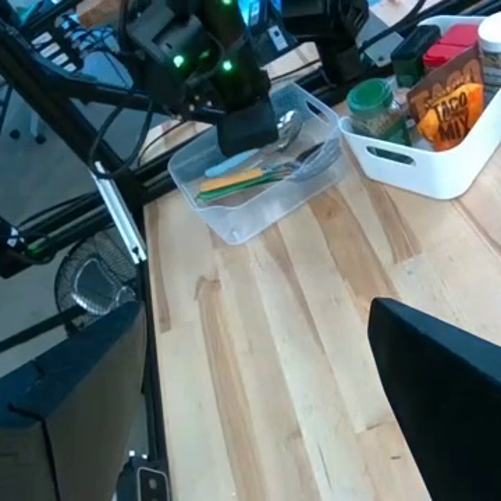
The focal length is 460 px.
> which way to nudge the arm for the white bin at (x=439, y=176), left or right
Right for the white bin at (x=439, y=176).
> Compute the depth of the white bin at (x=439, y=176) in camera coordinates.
That's 451 mm.
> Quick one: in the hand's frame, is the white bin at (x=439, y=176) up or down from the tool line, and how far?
You'd move 36 mm down.
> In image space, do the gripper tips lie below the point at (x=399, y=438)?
No.
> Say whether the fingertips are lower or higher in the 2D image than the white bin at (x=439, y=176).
In the 2D image, the fingertips appear lower than the white bin at (x=439, y=176).
